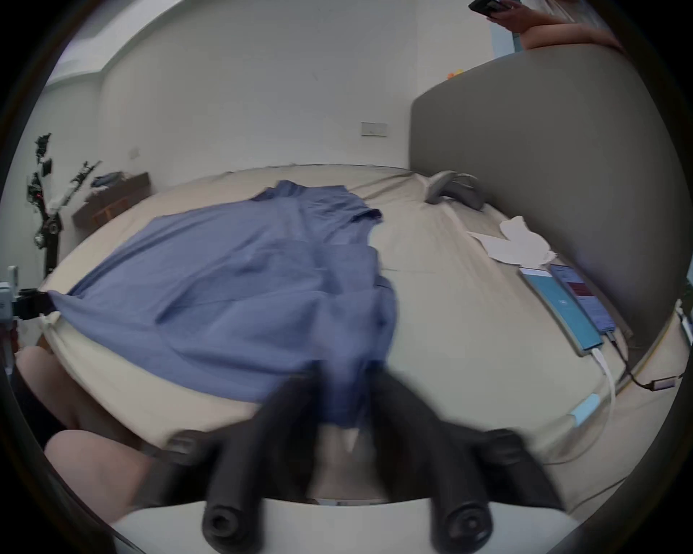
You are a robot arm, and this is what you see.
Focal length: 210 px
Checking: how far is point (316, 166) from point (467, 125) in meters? 0.740 m
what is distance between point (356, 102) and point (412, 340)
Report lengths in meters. 1.444 m
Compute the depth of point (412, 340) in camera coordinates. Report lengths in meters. 0.140 m
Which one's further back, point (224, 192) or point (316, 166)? point (316, 166)
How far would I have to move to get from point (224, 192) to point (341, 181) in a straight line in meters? 0.412 m
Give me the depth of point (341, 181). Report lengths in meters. 0.587 m
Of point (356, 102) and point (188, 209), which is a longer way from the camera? point (356, 102)
